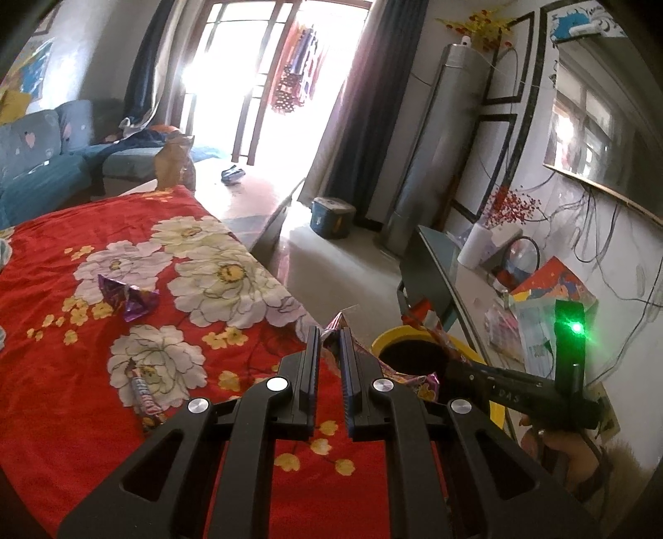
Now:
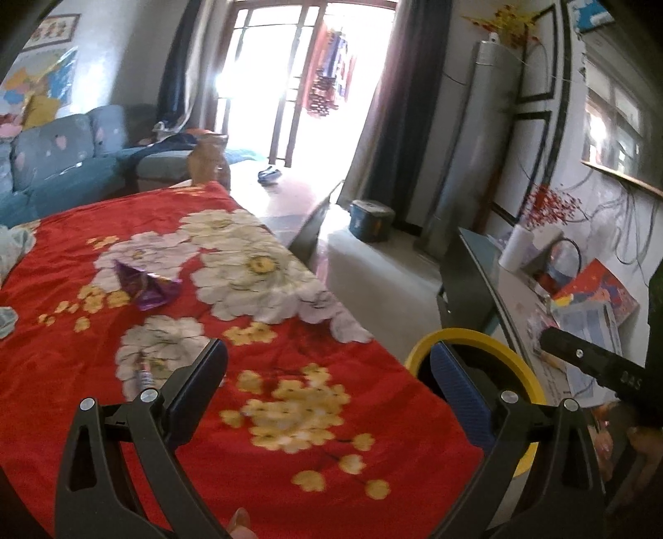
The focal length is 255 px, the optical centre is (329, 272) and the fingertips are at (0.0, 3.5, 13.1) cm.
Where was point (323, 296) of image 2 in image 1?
[287, 301]
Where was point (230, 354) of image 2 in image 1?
[209, 357]
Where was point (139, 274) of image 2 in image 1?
[122, 287]
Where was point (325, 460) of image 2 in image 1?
[299, 444]
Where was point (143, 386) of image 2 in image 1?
[139, 392]
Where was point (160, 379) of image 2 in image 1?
[151, 384]
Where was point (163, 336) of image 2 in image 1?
[149, 344]
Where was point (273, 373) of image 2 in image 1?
[248, 372]
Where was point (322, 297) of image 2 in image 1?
[286, 303]
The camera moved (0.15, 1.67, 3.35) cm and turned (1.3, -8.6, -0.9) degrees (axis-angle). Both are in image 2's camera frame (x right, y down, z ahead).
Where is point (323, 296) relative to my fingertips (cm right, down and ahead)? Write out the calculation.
Match in image 1: (287, 301)
Lens distortion: too large to triangulate
Estimated depth ≈ 28.7 cm
Right of the camera = (x - centre x) * depth / focal length = (323 - 329) * 28.7 / 255 = -0.7 cm
Down from the camera = (y - centre y) * depth / focal length = (296 - 272) * 28.7 / 255 = 2.7 cm
From the fingertips = (right, down, depth) - fingertips = (-0.7, 2.7, 28.7) - (0.0, 3.5, 13.1) = (-0.7, -0.8, 15.6) cm
Would the fingertips close on that exact spot? no
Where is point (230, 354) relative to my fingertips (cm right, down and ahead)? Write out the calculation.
Match in image 1: (209, 357)
Lens distortion: too large to triangulate
Estimated depth ≈ 20.5 cm
Right of the camera ≈ -8.7 cm
Down from the camera ≈ 7.3 cm
From the fingertips = (right, down, depth) - fingertips = (-8.7, 7.3, 20.5) - (0.0, 3.5, 13.1) = (-8.7, 3.8, 7.4) cm
Would the fingertips close on that exact spot? no
